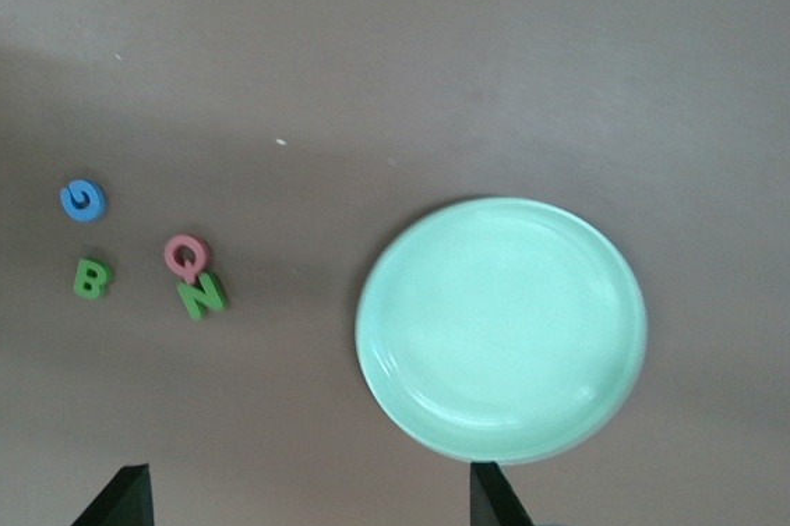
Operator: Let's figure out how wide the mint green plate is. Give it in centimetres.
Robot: 19.9
